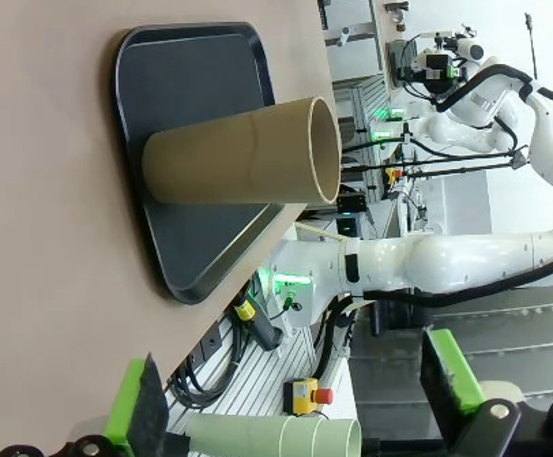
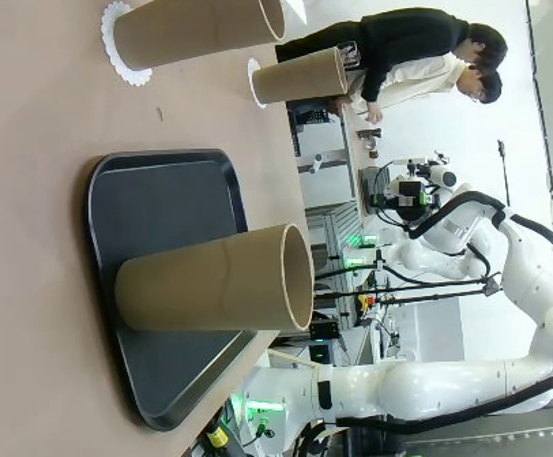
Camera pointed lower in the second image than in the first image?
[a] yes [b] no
[b]

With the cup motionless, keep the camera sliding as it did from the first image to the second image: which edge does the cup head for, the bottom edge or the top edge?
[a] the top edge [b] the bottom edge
[b]

